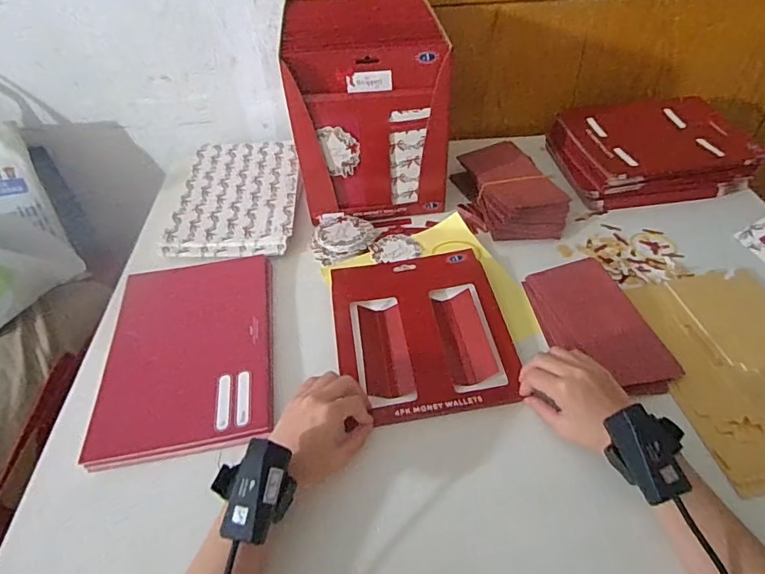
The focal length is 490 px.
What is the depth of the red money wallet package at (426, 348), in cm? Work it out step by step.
Endpoints: (336, 354), (508, 328)
Real span ≈ 20.5 cm
Span in the image = √((508 - 336)² + (354 - 328)²) = 174 px
Distance = focal length · real span / span in the image = 490 · 20.5 / 174 = 57.7 cm
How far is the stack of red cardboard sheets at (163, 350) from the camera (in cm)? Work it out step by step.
Endpoints: (175, 268), (175, 455)
Real span ≈ 21.6 cm
Span in the image = 455 - 268 = 187 px
Distance = focal length · real span / span in the image = 490 · 21.6 / 187 = 56.6 cm
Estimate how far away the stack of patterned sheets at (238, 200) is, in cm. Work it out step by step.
Endpoints: (164, 230), (293, 229)
Real span ≈ 20.1 cm
Span in the image = √((293 - 164)² + (230 - 229)²) = 129 px
Distance = focal length · real span / span in the image = 490 · 20.1 / 129 = 76.3 cm
